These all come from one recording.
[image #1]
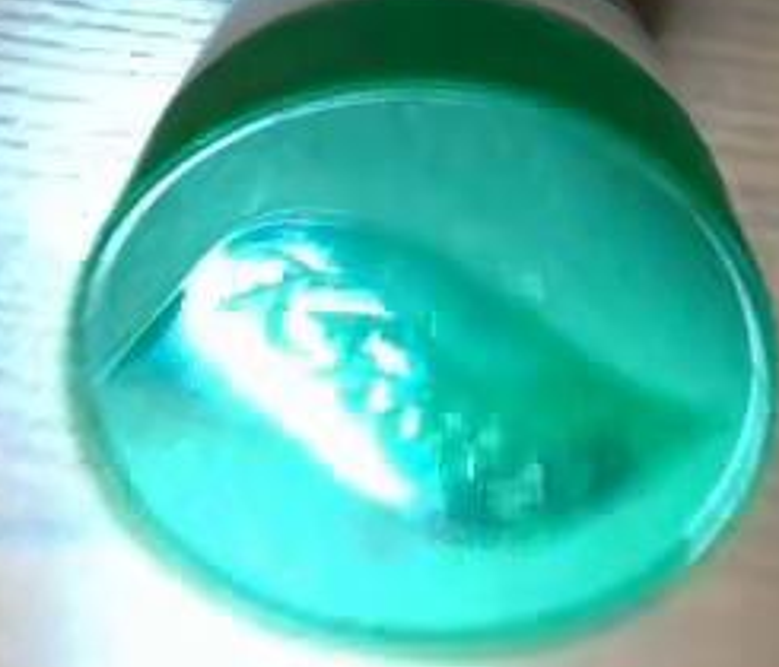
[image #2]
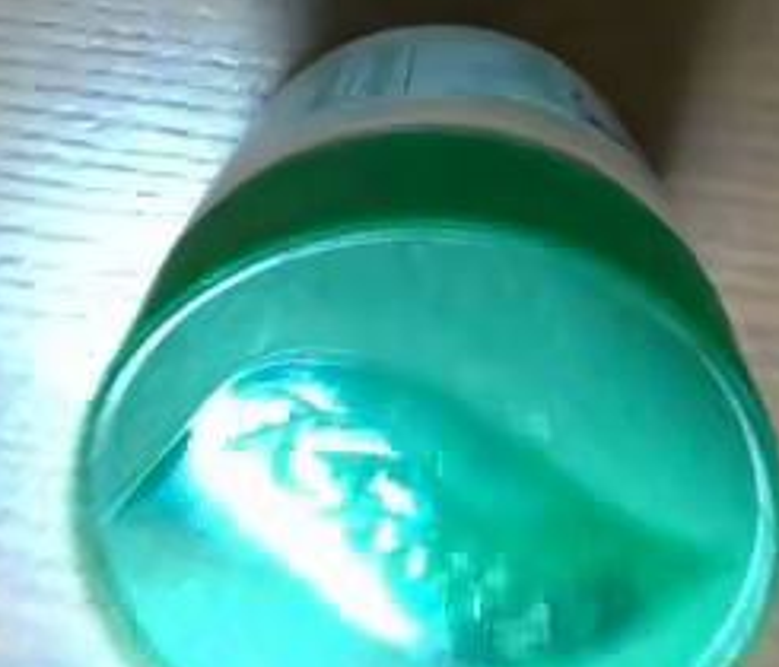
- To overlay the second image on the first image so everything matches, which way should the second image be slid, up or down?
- up
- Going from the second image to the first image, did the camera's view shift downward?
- yes
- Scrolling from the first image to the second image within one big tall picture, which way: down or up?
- up
